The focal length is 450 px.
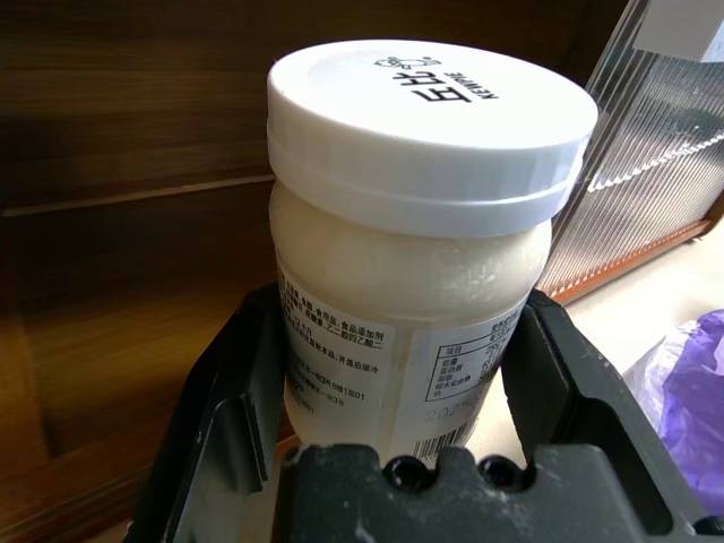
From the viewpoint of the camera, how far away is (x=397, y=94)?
6.6 centimetres

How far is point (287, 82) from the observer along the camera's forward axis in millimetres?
65

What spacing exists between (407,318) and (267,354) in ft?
0.10

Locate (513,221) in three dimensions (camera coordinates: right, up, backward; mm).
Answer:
(20, 7, -61)

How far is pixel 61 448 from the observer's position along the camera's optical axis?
161 mm

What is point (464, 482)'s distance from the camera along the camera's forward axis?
6.0 cm

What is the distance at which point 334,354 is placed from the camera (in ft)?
0.25

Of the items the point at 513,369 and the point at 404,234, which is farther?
the point at 513,369

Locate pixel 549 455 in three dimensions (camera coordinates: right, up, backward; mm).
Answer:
(26, -25, -61)

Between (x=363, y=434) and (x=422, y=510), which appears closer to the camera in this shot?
(x=422, y=510)

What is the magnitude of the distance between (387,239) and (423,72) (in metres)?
0.03

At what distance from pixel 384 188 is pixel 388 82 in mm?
24

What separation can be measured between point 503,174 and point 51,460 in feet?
0.60

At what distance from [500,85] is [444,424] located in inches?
2.55

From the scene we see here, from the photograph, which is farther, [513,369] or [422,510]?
[513,369]

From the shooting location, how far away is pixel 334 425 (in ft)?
0.29

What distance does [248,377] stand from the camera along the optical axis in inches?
2.81

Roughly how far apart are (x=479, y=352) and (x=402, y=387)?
1.5 cm

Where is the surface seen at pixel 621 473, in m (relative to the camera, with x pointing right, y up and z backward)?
(0.037, -0.029, -0.063)

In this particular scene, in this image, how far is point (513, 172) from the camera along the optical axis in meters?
0.06

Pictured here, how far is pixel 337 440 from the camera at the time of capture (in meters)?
0.09
